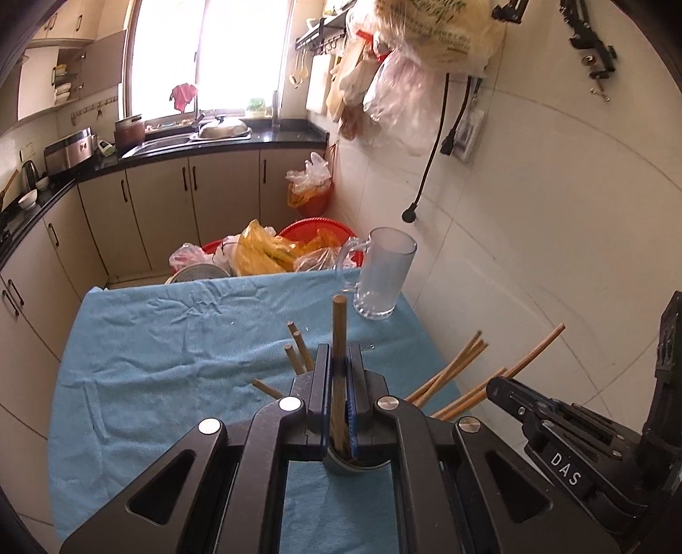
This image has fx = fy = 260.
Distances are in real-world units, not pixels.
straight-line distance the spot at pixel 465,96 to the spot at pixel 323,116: 106 centimetres
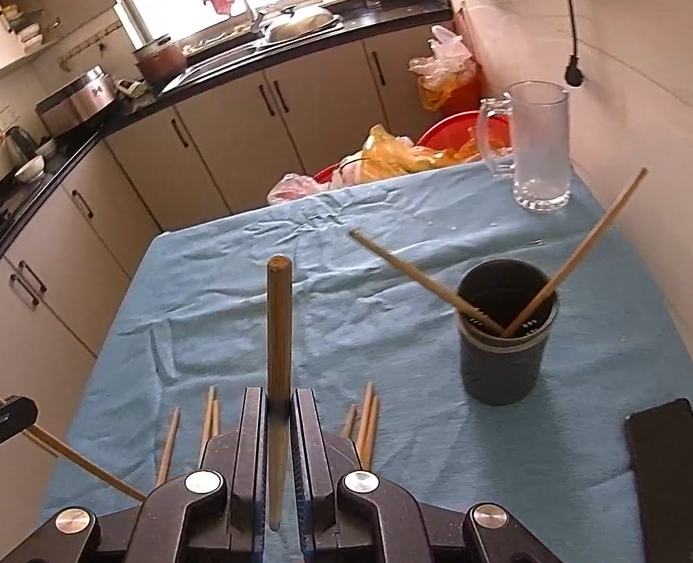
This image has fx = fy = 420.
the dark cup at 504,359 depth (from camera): 29 centimetres
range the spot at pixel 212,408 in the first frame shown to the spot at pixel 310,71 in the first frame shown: 173 centimetres
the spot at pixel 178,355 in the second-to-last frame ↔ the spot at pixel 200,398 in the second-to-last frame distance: 9 centimetres
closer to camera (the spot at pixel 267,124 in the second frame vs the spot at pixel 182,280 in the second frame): The spot at pixel 182,280 in the second frame
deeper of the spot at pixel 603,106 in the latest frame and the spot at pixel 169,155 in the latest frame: The spot at pixel 169,155 in the latest frame
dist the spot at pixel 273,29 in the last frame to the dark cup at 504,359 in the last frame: 156 centimetres
